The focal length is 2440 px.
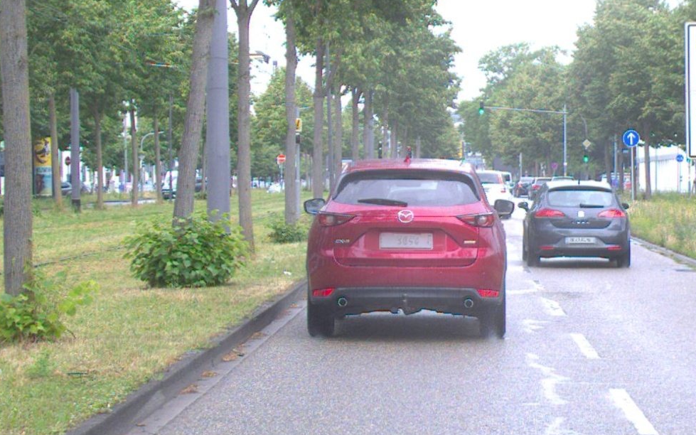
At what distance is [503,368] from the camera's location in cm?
1886

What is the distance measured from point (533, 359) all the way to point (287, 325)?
475cm

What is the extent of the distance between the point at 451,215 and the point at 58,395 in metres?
7.37

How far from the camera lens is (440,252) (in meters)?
21.2

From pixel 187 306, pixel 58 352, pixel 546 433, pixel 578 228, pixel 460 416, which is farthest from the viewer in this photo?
pixel 578 228

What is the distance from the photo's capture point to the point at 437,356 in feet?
65.5

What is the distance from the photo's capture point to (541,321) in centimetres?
2448

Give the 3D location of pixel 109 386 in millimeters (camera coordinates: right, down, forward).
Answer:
(-1450, 1020, 14889)

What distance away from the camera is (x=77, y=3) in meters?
79.5

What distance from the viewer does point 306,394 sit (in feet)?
54.4

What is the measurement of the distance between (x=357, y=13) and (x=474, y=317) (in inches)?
1402

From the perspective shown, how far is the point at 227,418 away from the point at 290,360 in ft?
14.7

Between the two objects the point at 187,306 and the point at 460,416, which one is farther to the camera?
the point at 187,306

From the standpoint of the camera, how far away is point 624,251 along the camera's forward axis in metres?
40.1

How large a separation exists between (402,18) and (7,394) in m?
52.7

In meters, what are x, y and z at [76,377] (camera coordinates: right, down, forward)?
(-1.71, 1.00, 15.46)

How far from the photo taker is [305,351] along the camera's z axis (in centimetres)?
2024

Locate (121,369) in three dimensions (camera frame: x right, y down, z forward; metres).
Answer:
(-1.49, 1.00, 16.22)

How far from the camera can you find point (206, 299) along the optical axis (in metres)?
24.6

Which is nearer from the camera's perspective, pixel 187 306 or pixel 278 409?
pixel 278 409

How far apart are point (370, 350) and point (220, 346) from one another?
1.91m

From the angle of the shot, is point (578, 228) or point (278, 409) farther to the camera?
point (578, 228)

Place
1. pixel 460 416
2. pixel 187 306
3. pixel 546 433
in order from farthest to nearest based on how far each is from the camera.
pixel 187 306, pixel 460 416, pixel 546 433
